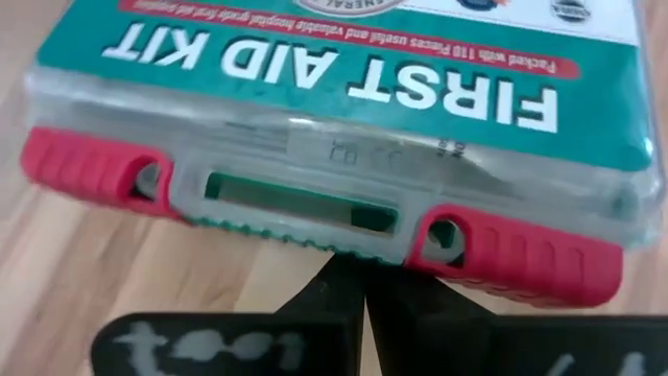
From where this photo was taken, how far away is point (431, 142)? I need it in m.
Approximately 0.075 meters.
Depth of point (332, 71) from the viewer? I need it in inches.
Depth: 3.2 inches.
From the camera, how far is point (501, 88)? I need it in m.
Depth: 0.079 meters.
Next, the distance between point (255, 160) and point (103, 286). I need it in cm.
Best guess: 10.1 centimeters.
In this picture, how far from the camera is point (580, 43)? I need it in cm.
Roughly 8.4 centimeters.
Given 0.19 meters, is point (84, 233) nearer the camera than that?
Yes
